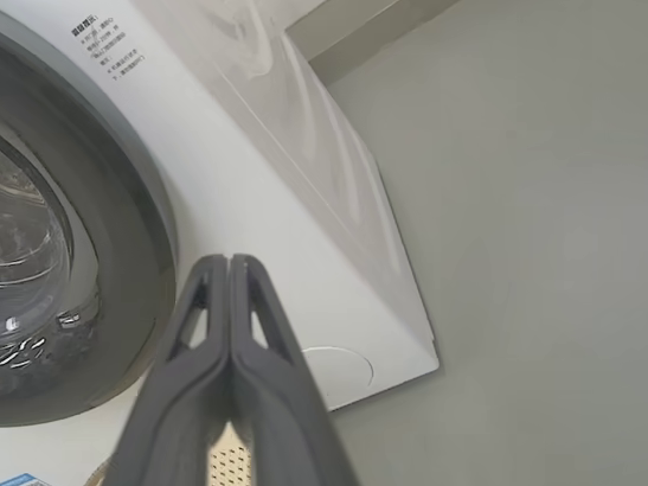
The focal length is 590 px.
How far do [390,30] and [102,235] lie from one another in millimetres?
792

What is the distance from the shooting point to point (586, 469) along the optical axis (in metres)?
0.494

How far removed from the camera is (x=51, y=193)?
15.94 inches

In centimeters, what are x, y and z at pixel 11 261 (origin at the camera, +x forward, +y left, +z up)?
(50.2, 28.8, -2.0)

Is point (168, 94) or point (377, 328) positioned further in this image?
point (377, 328)

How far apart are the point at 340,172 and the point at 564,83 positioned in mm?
353

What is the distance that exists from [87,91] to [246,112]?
0.128m

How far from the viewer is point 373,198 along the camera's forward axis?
697 mm

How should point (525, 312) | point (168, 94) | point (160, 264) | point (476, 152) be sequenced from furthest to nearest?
1. point (476, 152)
2. point (525, 312)
3. point (160, 264)
4. point (168, 94)

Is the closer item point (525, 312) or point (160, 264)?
point (160, 264)

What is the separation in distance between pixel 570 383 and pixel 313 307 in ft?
0.720

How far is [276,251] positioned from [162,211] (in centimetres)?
11.3

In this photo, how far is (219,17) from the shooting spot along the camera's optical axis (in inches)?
19.56

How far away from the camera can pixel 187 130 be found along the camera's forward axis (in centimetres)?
40.5

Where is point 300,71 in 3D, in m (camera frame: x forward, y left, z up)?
(0.681, 0.028, 0.203)

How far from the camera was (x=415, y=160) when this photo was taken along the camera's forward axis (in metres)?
0.847

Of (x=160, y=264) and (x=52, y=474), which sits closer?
(x=160, y=264)

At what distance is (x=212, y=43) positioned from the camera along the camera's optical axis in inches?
17.55

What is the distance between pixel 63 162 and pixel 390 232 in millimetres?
400

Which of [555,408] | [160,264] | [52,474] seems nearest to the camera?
[160,264]

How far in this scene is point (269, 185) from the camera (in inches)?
17.46

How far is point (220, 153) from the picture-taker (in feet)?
1.380

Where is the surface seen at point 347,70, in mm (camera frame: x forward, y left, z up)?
(1102, -44, 327)
